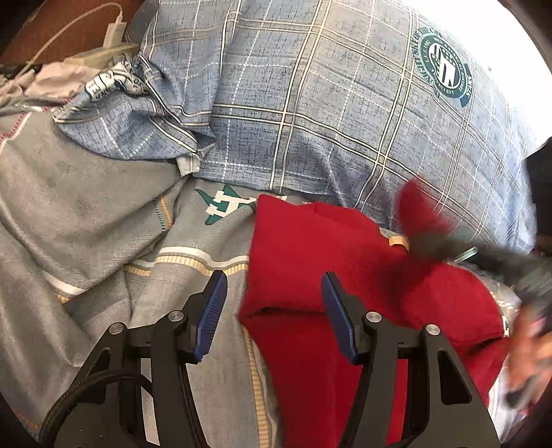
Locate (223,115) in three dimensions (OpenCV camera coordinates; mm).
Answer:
(-71, -154, 262)

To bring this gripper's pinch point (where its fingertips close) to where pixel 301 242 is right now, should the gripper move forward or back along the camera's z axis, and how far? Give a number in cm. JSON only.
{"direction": "forward", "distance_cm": 6.9}

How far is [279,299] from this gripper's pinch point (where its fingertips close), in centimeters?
2.9

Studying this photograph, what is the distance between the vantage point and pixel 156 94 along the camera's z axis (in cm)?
19.7

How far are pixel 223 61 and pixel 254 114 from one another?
3.92 inches

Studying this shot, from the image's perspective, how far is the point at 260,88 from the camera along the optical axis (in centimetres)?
24.4

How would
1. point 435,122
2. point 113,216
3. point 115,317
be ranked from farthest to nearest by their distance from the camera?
point 435,122 → point 113,216 → point 115,317

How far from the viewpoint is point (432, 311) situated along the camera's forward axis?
0.176 metres

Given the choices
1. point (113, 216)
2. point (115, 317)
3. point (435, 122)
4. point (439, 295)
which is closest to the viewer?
point (115, 317)

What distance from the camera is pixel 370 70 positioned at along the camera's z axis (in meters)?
0.224

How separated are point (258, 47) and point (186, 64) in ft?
0.351

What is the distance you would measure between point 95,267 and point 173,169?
17.1 centimetres

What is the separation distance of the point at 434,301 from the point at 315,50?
14.26 inches

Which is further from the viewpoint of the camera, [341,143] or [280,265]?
[341,143]

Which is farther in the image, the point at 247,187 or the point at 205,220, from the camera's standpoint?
the point at 247,187

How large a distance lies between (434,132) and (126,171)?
43.8 cm

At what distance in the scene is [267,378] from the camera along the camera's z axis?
125 millimetres

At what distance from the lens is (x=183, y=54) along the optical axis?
0.693 ft

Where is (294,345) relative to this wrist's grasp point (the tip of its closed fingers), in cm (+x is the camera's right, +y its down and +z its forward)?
(1.5, 5.5, 1.0)

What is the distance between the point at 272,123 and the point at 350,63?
0.496 ft

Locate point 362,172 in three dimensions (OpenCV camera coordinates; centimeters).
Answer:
(12.9, -7.7, 28.3)

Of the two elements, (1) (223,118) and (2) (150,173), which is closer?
(2) (150,173)

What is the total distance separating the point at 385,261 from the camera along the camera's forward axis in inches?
8.75

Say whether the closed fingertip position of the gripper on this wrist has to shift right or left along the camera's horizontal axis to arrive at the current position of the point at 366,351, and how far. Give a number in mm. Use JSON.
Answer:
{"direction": "right", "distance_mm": 34}

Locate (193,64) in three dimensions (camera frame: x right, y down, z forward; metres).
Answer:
(-0.114, -0.229, 0.220)

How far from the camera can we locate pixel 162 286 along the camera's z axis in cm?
13.9

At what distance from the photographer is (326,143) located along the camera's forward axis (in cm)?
27.1
